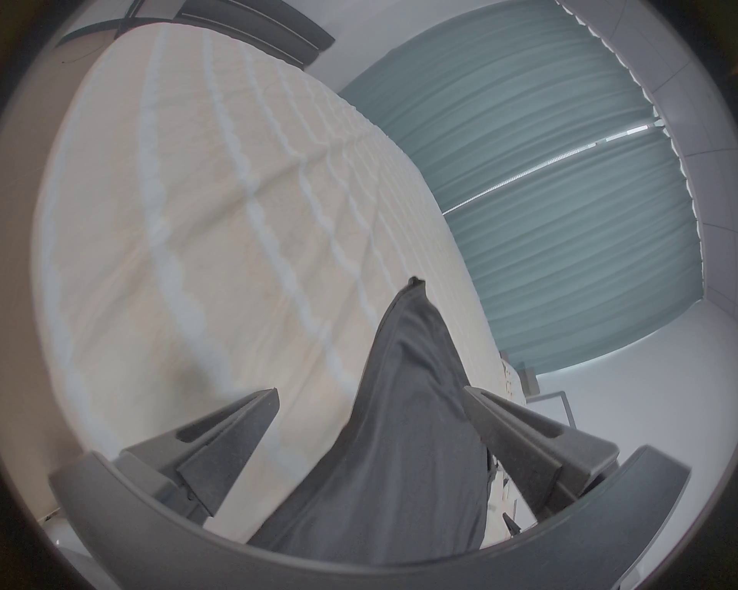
**Question:** Find the depth of the spot at (388, 189). Report lengths in centimetres.
**Answer:** 41

**Question:** How much further away from here is the spot at (479, 380) than the spot at (324, 453)? Report lengths in centimetres.
**Answer:** 41

**Question:** How far back from the lens is the spot at (391, 401)? Report lengths in centimetres.
**Answer:** 18

**Question:** Looking at this photo, what's the depth of the spot at (476, 159)? Report lengths in centimetres.
**Answer:** 120

**Question:** Give me the range from the camera to the spot at (295, 388). Report lengths in centimetres.
**Answer:** 12

